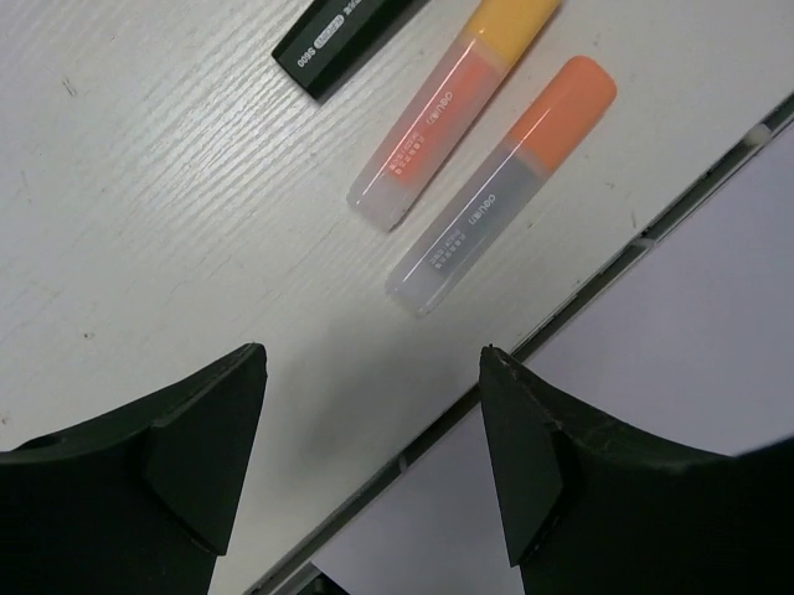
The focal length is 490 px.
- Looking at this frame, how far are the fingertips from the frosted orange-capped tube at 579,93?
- The gap is 128mm.
